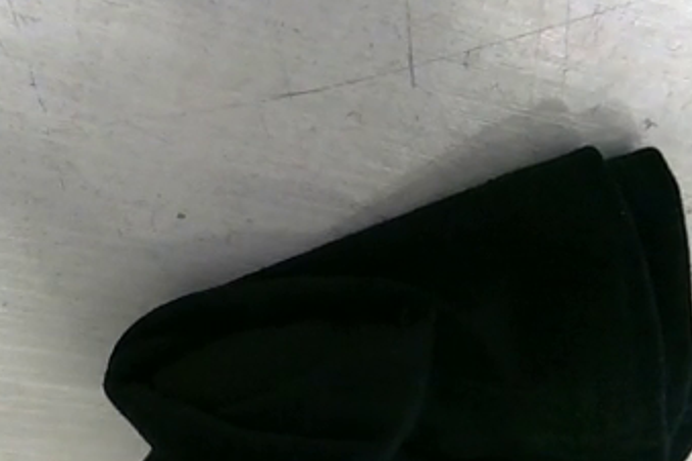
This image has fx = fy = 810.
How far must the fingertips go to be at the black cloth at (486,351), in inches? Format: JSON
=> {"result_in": 1.6}
